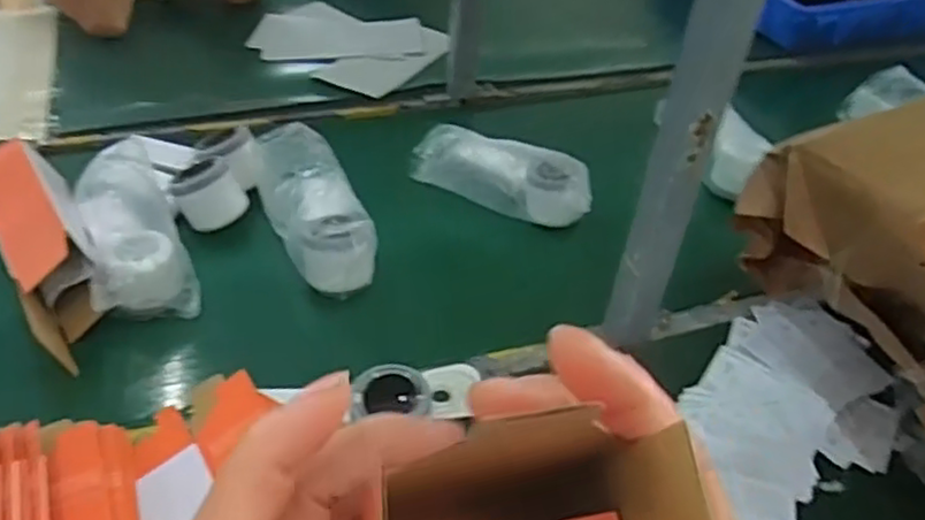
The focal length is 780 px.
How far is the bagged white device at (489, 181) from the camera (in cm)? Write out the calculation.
Edge pixels: (412, 152), (591, 199)
Physical size: about 19.1 cm
Size in pixels = sqrt((591 - 412)^2 + (199 - 152)^2) = 185 px
Depth = focal length * physical size / size in pixels = 780 * 19.1 / 185 = 80.5 cm
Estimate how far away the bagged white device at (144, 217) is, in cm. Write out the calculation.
Edge pixels: (121, 141), (151, 317)
Physical size: about 16.1 cm
Size in pixels = sqrt((151 - 121)^2 + (317 - 141)^2) = 179 px
Depth = focal length * physical size / size in pixels = 780 * 16.1 / 179 = 70.2 cm
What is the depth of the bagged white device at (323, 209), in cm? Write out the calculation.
Edge pixels: (270, 130), (360, 289)
Physical size: about 17.3 cm
Size in pixels = sqrt((360 - 270)^2 + (289 - 130)^2) = 183 px
Depth = focal length * physical size / size in pixels = 780 * 17.3 / 183 = 73.7 cm
